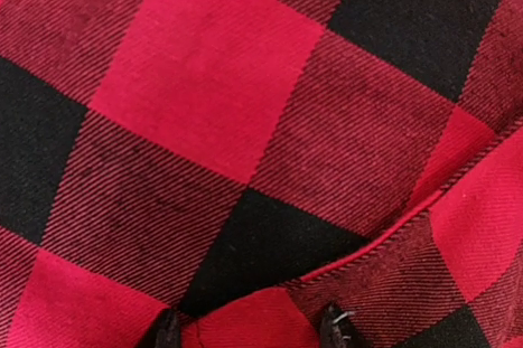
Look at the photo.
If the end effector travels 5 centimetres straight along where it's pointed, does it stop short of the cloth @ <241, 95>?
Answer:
no
